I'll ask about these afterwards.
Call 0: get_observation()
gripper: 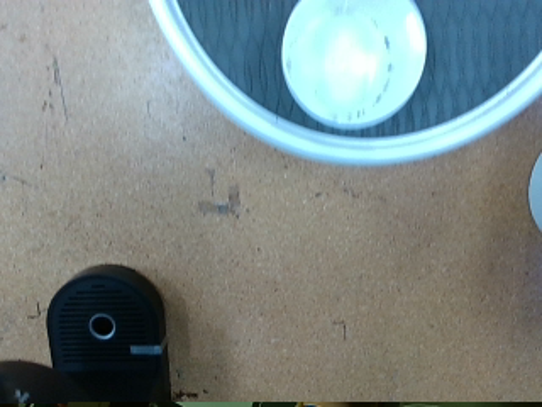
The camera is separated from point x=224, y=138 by 533 millimetres.
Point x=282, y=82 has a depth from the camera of 347 millimetres.
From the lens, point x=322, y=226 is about 552 millimetres away.
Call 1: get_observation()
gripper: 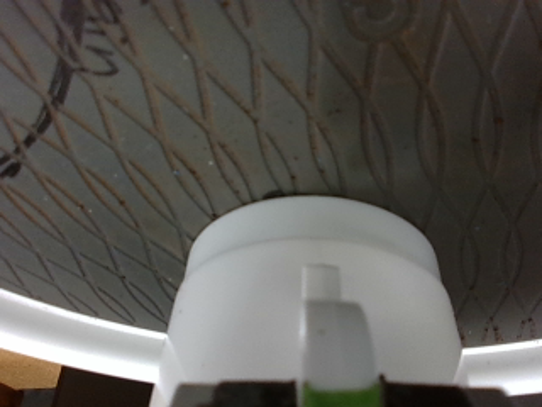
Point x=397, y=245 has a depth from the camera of 113 millimetres.
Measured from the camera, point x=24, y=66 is 88 millimetres away.
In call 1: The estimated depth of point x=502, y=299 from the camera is 141 millimetres.
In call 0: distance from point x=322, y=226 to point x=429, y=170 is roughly 124 millimetres
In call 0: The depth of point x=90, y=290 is 542 millimetres.
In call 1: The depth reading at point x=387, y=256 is 110 millimetres.
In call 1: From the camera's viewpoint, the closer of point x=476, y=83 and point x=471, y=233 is point x=476, y=83.
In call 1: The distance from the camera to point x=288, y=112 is 94 millimetres.
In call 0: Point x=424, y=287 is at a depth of 565 millimetres.
